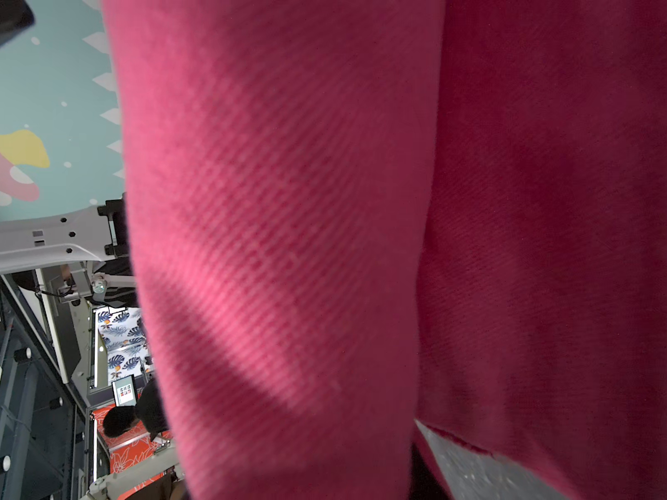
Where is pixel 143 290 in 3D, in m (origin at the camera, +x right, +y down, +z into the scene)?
(-0.042, 0.008, 0.059)

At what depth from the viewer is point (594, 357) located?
0.080m

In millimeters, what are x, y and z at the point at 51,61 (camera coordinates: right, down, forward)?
(-477, -298, 433)

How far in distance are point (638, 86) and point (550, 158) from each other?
1.8cm

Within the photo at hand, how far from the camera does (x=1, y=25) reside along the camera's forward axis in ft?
0.255

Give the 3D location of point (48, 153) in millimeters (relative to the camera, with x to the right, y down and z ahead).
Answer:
(-551, -173, 497)

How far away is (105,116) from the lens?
51.3 cm

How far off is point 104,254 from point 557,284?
1.368 feet

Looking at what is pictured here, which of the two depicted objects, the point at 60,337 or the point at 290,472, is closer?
the point at 290,472

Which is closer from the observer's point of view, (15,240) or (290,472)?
(290,472)

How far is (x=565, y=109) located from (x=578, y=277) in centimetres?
4.0

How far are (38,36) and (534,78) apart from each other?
2.242 feet

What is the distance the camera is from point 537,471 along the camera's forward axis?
0.103 metres

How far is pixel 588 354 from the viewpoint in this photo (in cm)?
8.1

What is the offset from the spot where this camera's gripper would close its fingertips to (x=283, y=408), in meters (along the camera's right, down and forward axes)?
(-0.004, -0.019, -0.039)

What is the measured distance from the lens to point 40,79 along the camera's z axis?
17.20 inches

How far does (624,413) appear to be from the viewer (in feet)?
0.256

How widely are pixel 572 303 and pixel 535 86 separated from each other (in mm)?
54

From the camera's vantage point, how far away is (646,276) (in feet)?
0.224

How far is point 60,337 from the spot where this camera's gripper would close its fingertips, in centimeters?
101.3

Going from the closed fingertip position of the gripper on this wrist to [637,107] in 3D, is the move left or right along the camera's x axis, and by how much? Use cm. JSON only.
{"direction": "right", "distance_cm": 7.0}

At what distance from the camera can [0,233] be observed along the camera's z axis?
0.271 meters

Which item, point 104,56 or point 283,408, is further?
point 104,56

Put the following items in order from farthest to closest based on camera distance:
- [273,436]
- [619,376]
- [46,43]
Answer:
[46,43]
[619,376]
[273,436]

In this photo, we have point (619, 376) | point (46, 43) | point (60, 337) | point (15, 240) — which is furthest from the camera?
point (60, 337)

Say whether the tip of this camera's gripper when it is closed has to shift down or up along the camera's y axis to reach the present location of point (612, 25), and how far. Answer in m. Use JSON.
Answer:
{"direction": "up", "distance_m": 0.093}
